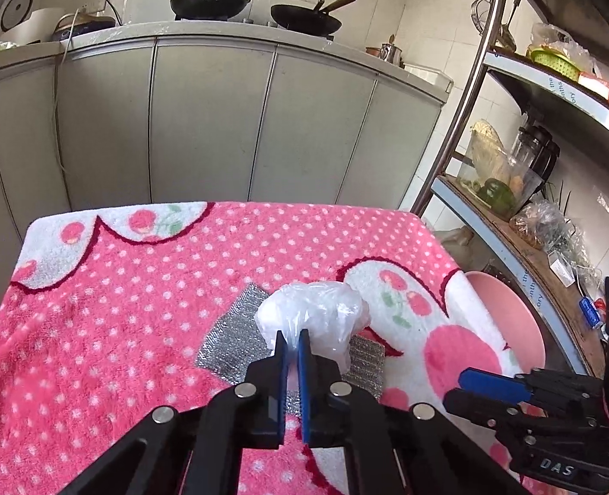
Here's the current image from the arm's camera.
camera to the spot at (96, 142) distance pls Around 67.3 cm
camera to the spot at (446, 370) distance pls Around 19.8 cm
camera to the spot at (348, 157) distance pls Around 106.4 cm
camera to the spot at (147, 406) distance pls Around 12.0 cm
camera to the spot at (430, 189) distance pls Around 65.1 cm
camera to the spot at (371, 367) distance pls Around 18.2 cm
